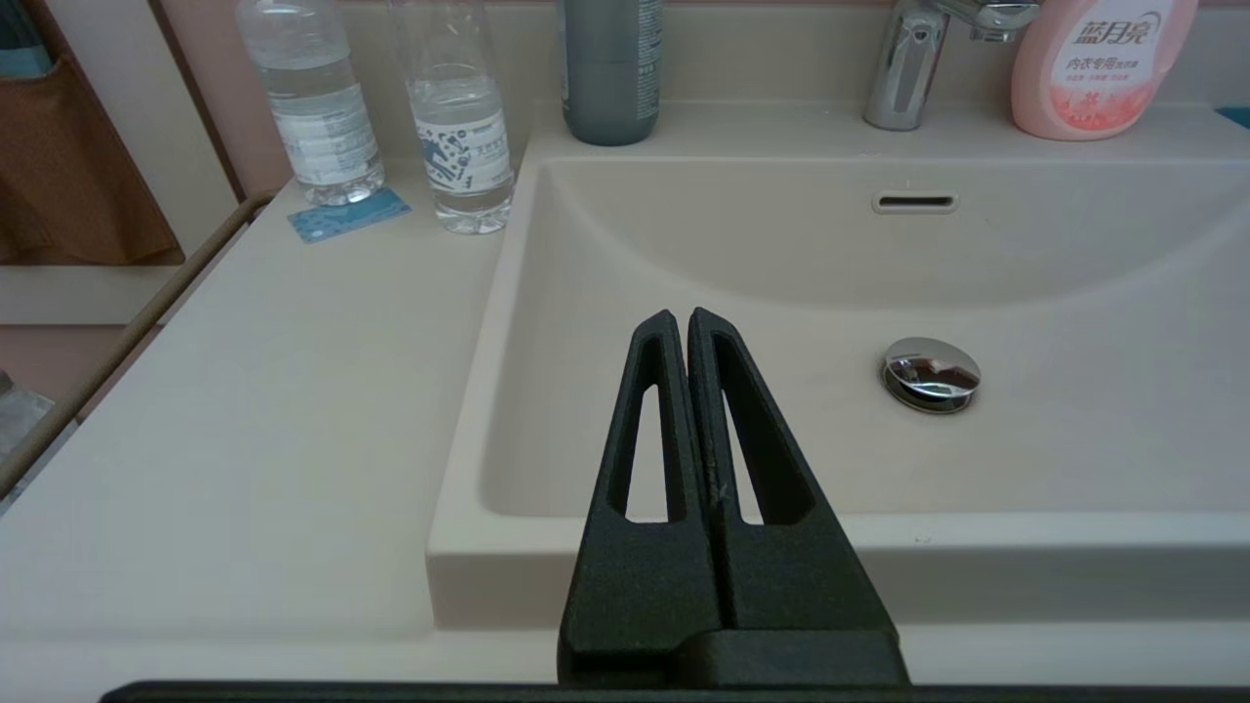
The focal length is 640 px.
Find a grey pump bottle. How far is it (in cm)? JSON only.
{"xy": [601, 103], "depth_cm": 45.6}
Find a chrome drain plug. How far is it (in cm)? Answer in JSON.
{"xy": [931, 374], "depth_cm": 45.0}
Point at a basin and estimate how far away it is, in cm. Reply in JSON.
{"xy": [1126, 279], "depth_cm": 49.8}
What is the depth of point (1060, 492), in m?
0.383
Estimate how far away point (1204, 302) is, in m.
0.474
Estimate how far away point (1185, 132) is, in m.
0.501
